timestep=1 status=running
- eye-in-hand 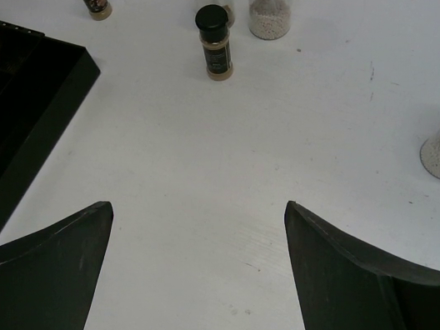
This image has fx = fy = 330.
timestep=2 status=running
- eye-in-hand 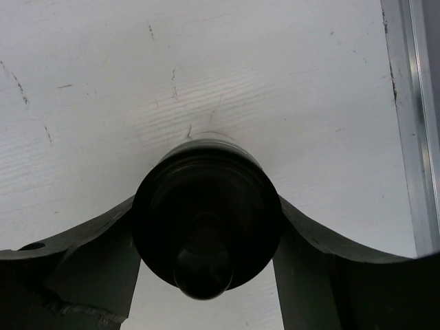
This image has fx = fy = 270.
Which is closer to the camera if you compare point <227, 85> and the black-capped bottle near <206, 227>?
black-capped bottle near <206, 227>
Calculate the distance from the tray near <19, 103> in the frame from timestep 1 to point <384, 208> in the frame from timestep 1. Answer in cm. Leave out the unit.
54.2
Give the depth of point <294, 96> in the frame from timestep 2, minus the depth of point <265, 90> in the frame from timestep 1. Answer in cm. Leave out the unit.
-27.2
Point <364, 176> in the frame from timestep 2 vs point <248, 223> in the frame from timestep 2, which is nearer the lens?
point <248, 223> in the frame from timestep 2
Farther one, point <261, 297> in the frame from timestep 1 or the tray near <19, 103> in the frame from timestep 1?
tray near <19, 103> in the frame from timestep 1
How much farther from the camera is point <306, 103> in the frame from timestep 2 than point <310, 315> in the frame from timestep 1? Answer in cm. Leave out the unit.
9.7
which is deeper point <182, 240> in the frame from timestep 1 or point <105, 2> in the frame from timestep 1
point <105, 2> in the frame from timestep 1
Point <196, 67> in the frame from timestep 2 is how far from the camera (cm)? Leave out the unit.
20.2
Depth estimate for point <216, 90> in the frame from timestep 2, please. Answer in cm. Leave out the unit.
20.5
